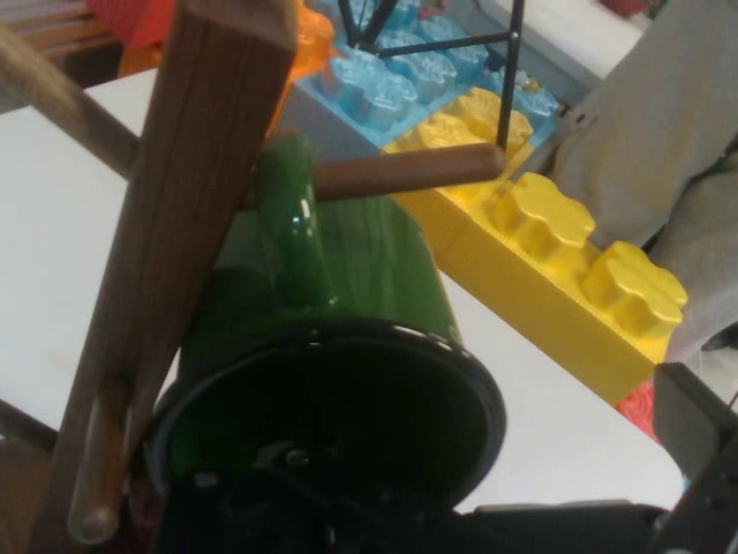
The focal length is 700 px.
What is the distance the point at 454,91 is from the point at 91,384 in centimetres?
97.6

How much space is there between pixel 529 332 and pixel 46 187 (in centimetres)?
63.0

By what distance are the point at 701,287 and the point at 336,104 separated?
21.45 inches

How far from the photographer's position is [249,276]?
0.176m

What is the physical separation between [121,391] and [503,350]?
44.0 centimetres

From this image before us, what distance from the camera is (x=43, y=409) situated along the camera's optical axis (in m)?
0.386

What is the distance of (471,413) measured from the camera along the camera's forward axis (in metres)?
0.185

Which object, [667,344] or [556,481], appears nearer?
[556,481]

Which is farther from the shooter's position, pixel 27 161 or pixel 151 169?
pixel 27 161

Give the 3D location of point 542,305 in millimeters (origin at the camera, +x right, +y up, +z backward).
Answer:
(220, -37, -896)

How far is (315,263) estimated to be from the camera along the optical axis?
15.6 cm

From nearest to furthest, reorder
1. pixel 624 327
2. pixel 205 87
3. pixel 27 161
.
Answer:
1. pixel 205 87
2. pixel 27 161
3. pixel 624 327

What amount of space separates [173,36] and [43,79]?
0.101 ft

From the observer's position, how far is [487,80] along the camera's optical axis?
3.842 ft

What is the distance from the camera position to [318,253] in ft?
0.515

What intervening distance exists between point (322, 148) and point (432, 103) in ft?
0.678

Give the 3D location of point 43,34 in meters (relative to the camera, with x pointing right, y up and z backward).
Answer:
(-0.335, 0.248, -0.721)

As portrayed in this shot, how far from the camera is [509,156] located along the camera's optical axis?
1.038 metres

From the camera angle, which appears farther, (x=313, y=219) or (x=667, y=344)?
(x=667, y=344)

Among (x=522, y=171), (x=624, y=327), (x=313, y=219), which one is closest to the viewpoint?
(x=313, y=219)

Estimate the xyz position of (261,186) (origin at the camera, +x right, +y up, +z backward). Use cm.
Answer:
(-2.4, 2.0, -15.6)

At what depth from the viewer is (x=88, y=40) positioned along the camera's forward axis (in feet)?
2.567

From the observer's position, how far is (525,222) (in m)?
0.882
